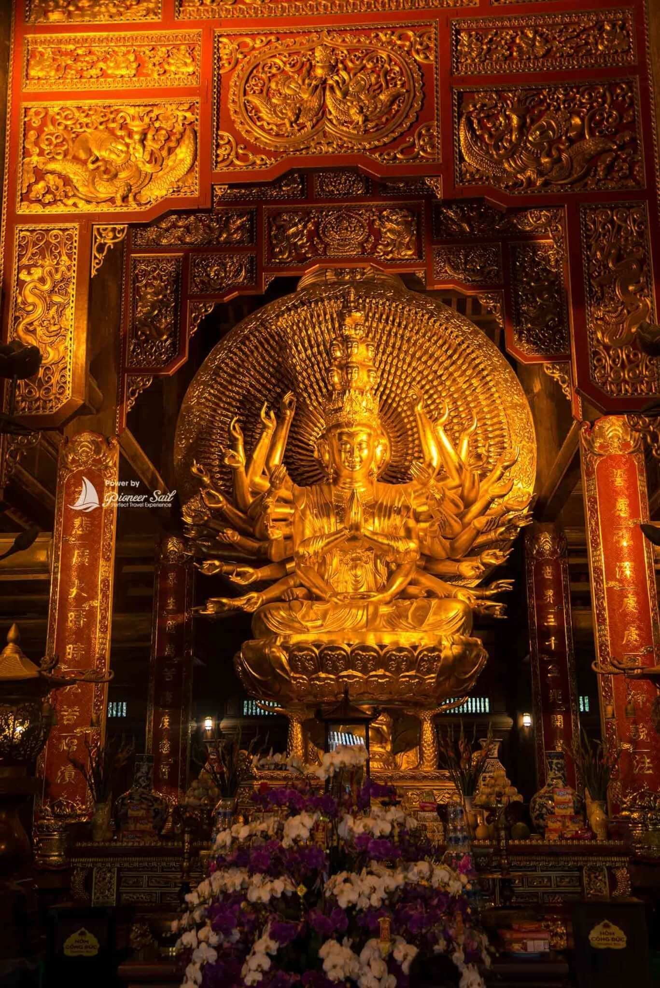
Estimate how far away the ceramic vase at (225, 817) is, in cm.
464.8
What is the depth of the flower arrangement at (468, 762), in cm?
535.9
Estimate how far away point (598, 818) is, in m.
5.34
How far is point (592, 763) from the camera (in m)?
5.54
